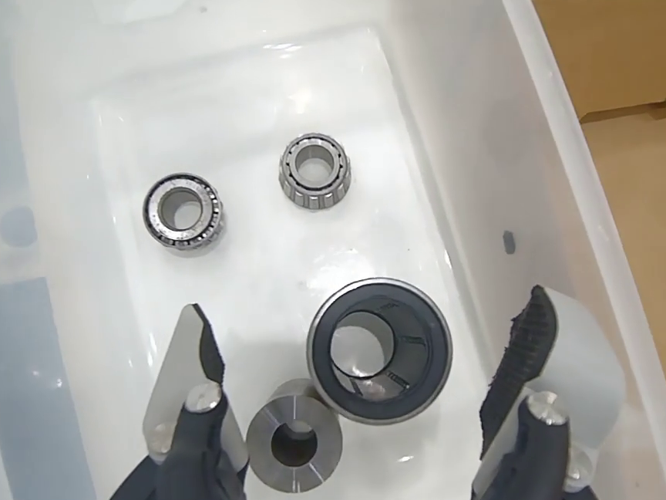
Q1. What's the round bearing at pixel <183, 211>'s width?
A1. 0.037 metres

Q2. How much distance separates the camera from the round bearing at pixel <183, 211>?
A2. 0.188 metres

